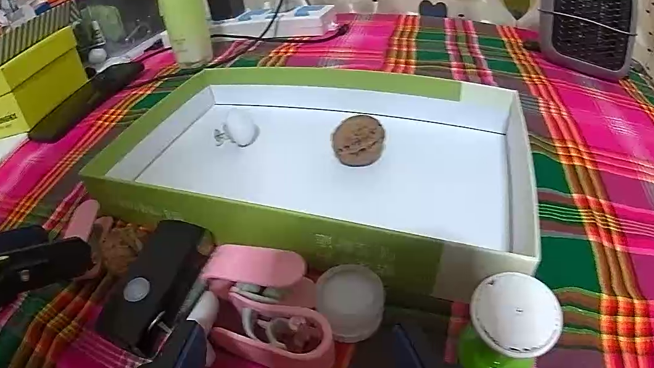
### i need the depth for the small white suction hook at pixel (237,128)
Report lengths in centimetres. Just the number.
25.4

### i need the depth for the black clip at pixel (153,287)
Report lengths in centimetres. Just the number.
15.4

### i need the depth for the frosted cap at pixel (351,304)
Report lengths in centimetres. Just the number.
14.1

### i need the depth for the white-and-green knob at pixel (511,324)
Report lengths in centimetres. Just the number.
10.6

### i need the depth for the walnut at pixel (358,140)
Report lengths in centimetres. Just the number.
20.9

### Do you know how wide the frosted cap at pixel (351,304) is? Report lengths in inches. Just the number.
1.0

